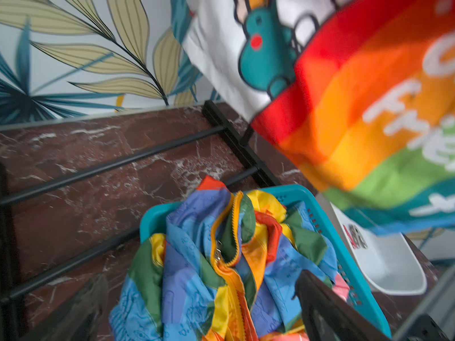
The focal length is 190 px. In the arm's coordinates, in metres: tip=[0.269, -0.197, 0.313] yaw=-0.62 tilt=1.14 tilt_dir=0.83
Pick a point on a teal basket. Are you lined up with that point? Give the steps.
Teal basket: at (290, 194)
Spot straight below the gripper: (166, 306)
Offset right in the image: about 0.248 m
Offset up in the image: about 0.193 m
Image right, in the arm's axes = (cos(yaw), sin(yaw)) = (cos(-0.62), sin(-0.62)) = (0.814, -0.581)
Image up, in the arm's axes = (-sin(yaw), cos(yaw)) = (0.581, 0.814)
Move = offset right * image right + offset up * image up = 0.248 * (0.814, -0.581) + 0.193 * (0.581, 0.814) = (0.314, 0.013) m
Goal = tip + move = (0.269, -0.197) + (0.314, 0.013) = (0.583, -0.184) m
Length of the move = sqrt(0.314^2 + 0.013^2) = 0.314 m
Lined up (within 0.02 m)? 0.314 >= 0.02, so no
